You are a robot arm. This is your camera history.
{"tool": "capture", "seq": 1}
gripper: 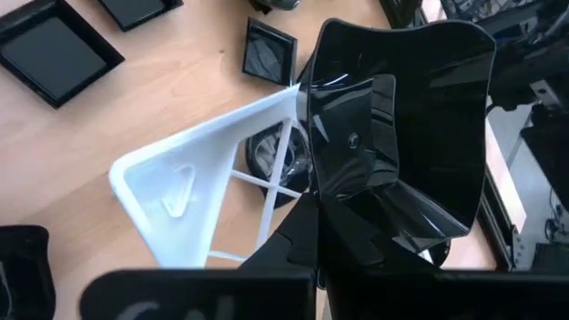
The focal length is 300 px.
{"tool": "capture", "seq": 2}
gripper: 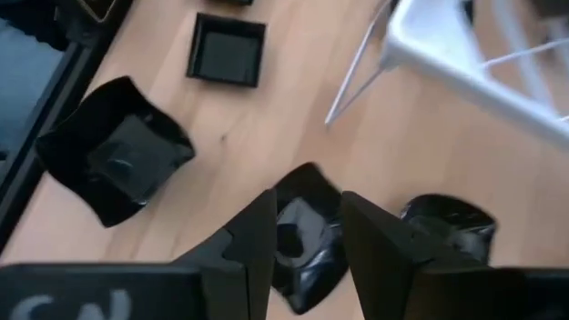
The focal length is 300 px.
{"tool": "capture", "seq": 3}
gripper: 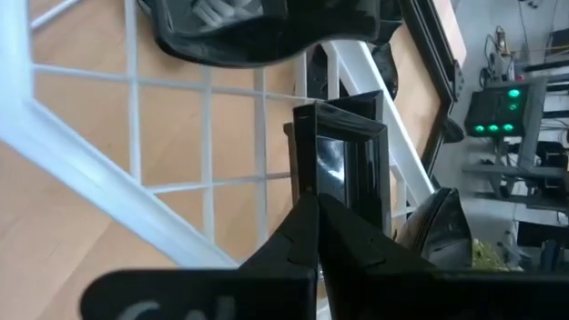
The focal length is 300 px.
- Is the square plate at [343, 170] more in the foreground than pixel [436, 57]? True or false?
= true
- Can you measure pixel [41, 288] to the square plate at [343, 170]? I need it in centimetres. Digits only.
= 21.2
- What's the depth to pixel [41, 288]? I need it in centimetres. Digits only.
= 19.2
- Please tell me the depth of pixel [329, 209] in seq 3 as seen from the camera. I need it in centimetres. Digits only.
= 8.7
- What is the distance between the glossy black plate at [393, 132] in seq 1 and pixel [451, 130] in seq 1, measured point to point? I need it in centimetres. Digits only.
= 2.5
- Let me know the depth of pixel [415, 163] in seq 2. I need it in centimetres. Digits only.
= 27.8
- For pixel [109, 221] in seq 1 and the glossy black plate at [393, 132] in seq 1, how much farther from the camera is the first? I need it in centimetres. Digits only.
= 8.2
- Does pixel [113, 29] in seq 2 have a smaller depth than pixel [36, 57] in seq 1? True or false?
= false
